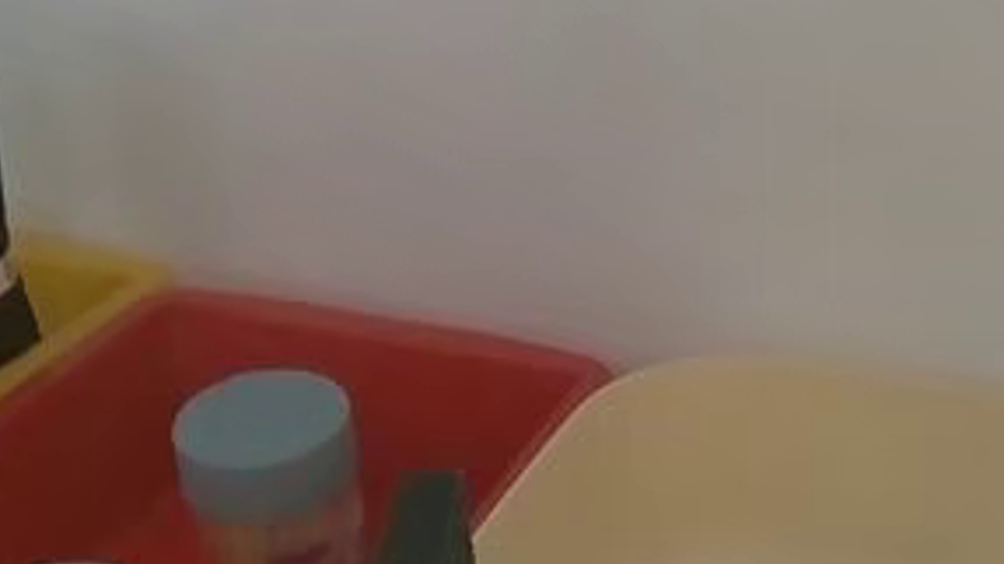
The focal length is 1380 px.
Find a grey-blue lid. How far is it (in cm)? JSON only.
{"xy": [260, 439], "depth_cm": 38.2}
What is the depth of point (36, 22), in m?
0.50
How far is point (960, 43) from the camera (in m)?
0.39
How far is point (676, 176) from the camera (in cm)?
43.7
